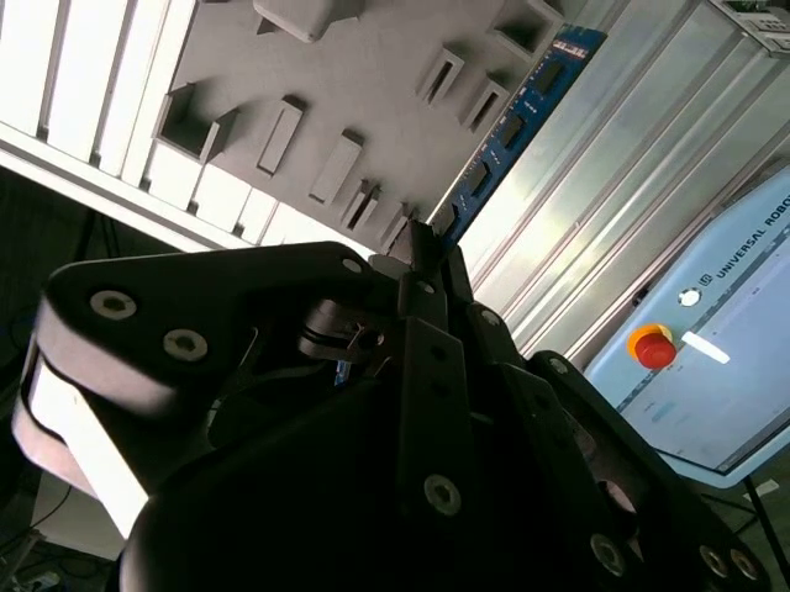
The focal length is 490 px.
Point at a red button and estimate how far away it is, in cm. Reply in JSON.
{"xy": [657, 352], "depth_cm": 38.5}
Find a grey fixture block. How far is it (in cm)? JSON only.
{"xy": [347, 151], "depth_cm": 34.9}
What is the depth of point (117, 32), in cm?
32.8
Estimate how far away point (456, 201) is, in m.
0.161
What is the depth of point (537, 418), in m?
0.089
